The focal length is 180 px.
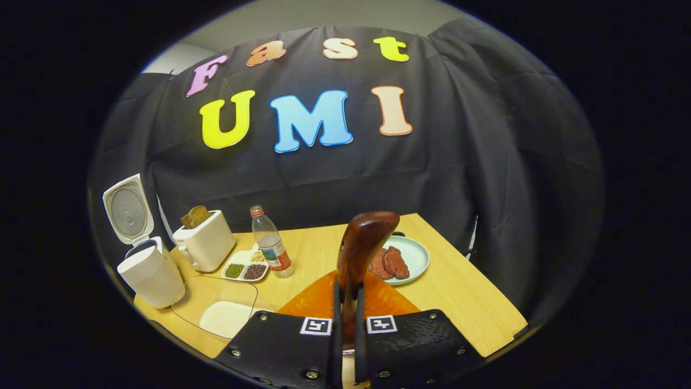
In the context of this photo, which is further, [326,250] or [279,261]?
[326,250]

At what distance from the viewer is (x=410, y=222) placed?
64.6 cm

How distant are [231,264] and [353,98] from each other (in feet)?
2.94

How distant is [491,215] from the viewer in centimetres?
53.9

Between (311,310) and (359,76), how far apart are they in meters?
0.93

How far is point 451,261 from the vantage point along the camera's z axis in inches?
14.89

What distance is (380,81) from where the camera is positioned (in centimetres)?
65.3

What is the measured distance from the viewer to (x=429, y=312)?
0.210 ft

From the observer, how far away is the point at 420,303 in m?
0.28

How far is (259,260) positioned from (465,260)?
0.61m

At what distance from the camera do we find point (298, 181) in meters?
0.75

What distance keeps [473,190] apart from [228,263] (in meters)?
1.03

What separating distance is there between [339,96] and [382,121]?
0.24m

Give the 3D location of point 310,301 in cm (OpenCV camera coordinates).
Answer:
(-2.3, 7.3, 8.8)

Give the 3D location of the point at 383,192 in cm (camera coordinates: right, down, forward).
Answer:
(17.0, -2.6, 78.2)

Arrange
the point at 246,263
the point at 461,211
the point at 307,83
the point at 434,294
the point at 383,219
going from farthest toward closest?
the point at 461,211 > the point at 307,83 > the point at 246,263 > the point at 434,294 > the point at 383,219

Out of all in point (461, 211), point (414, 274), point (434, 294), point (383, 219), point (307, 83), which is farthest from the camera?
point (461, 211)

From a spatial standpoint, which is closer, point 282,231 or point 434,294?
point 434,294

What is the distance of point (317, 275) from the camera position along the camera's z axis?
0.41 metres

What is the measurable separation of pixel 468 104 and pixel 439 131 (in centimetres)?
23.6

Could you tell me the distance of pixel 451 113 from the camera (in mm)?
641

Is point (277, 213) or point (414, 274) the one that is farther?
point (277, 213)

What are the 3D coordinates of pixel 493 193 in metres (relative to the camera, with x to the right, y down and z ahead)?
(0.617, -0.022, 0.532)
